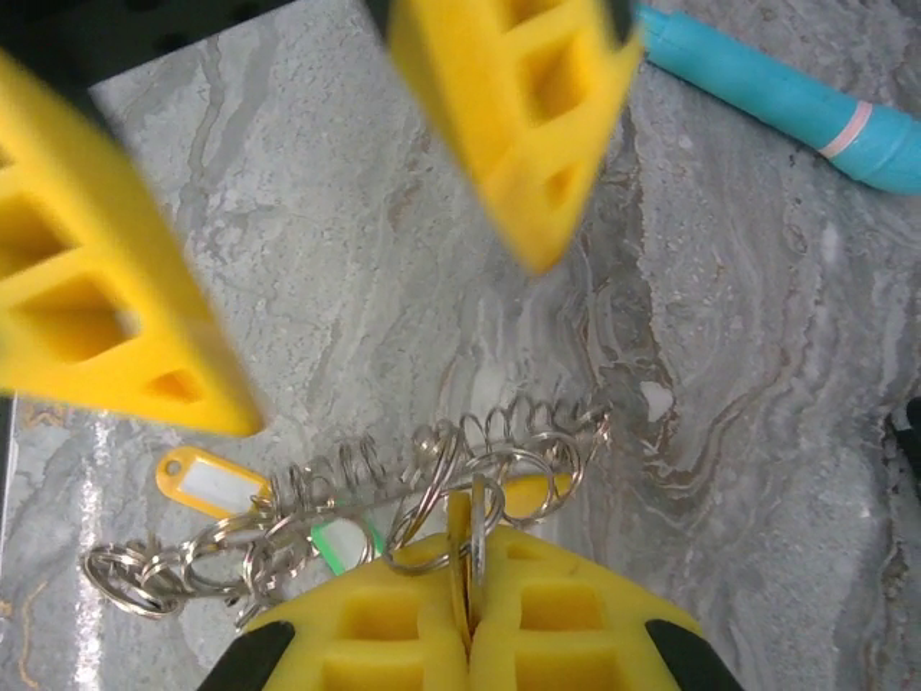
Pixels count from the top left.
Q1. If you ran np.flipud on the photo, which side would the yellow tag located at (196, 478) appear on, left or right?
A1. left

Q2. Suppose another picture is butted against this photo's right edge. Is the yellow tag located at (196, 478) nearer that shared border than the opposite edge?
A2. no

